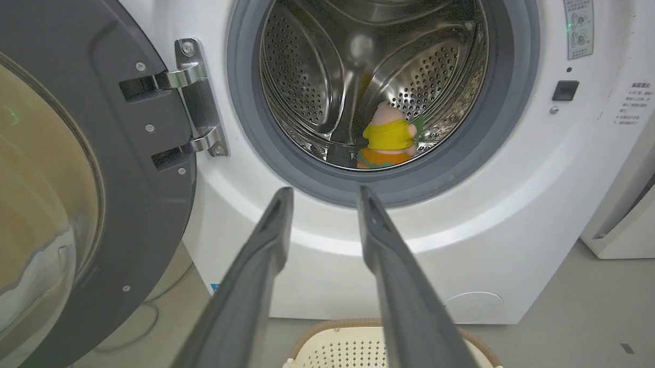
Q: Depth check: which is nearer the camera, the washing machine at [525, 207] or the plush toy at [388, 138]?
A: The washing machine is in front.
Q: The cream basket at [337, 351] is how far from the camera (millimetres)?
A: 438 mm, roughly.
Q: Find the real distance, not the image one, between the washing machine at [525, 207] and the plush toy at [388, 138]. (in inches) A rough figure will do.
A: It comes to 11 in.
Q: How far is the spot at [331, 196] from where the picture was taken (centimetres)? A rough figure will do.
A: About 38 cm.
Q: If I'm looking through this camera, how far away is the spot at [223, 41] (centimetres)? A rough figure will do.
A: Depth: 28 cm.
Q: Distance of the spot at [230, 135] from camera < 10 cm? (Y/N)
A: N
